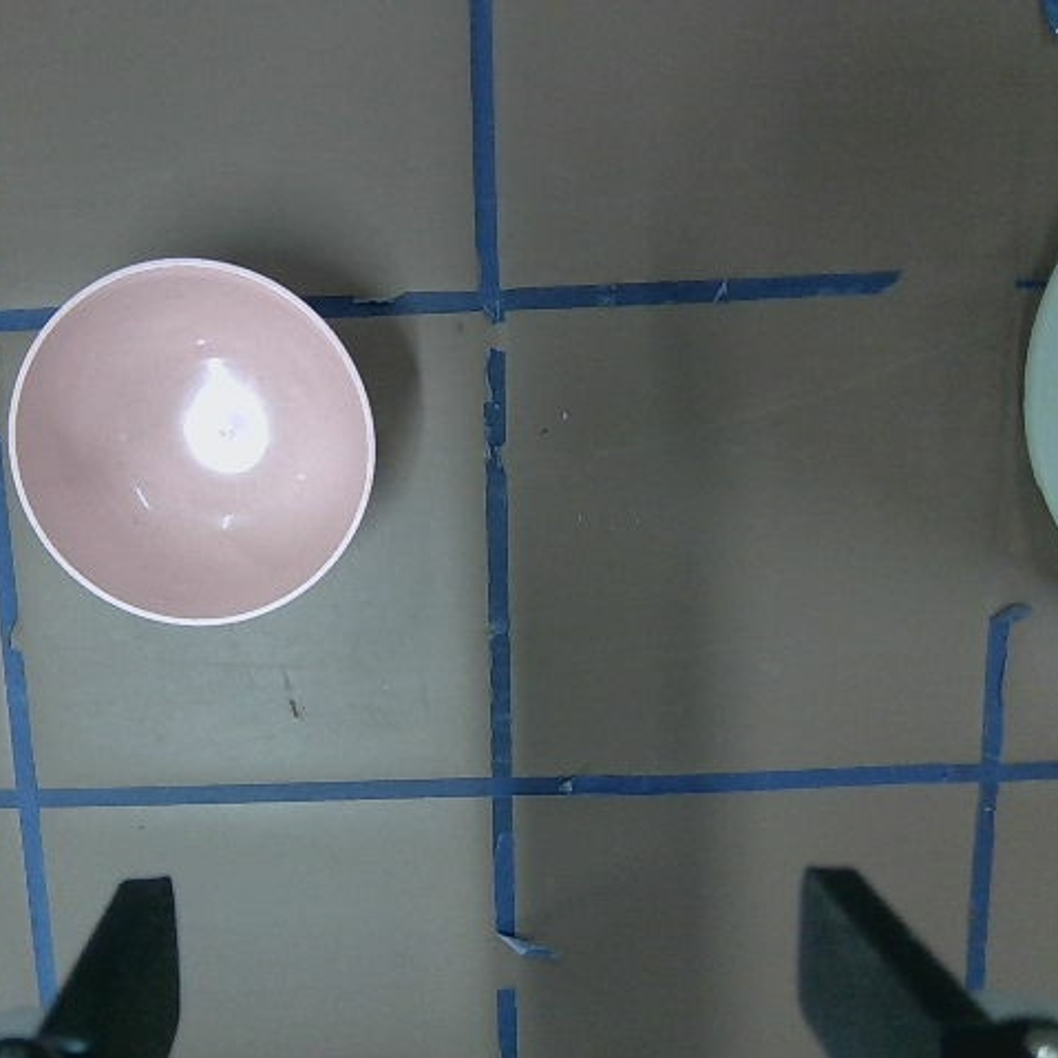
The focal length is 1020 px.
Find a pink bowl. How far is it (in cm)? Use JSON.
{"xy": [191, 440], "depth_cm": 47.7}
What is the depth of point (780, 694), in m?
0.498
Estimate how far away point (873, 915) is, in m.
0.129
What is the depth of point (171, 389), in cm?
47.1
